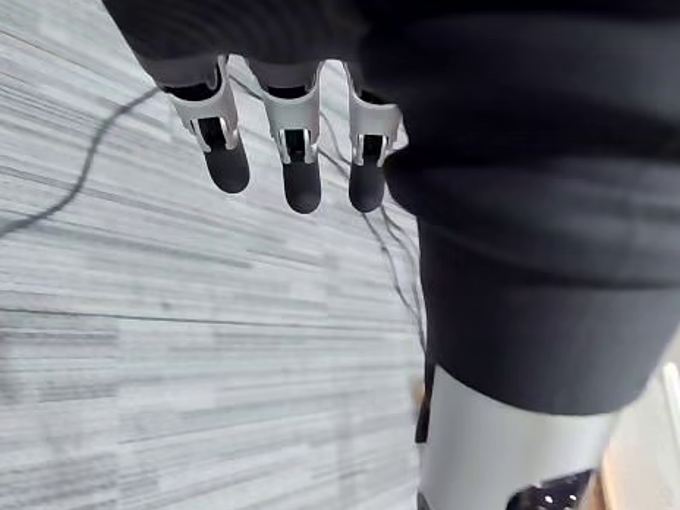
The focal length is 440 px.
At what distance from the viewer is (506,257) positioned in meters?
0.065

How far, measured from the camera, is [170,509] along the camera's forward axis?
621 millimetres

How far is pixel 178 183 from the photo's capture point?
715 millimetres

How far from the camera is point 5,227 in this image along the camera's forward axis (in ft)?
1.798

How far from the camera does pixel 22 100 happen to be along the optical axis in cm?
58.1

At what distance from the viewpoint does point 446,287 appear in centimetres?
7.4

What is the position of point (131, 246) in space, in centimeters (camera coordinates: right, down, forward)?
(-28.6, -1.0, 64.8)

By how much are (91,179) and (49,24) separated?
0.203 meters

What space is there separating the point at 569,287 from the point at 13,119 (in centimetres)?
67.8

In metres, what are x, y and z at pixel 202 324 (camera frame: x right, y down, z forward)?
(-0.208, 0.108, 0.706)

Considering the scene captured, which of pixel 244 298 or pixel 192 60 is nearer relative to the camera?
pixel 192 60

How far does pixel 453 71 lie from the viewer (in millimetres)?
62

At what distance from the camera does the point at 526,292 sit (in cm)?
6.5

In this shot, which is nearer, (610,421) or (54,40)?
(610,421)

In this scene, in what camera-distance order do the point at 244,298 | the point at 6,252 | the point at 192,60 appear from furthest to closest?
the point at 244,298, the point at 6,252, the point at 192,60

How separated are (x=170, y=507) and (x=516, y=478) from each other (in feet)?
2.217

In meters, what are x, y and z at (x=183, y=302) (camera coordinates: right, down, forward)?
(-0.231, 0.072, 0.689)

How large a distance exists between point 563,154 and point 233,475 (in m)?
0.757

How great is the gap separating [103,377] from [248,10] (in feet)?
2.027

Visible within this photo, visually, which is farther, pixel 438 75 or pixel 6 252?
pixel 6 252

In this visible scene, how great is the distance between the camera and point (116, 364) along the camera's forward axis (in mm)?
606

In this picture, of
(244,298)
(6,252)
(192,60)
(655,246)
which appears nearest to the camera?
(655,246)

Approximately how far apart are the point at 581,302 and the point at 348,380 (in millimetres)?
874
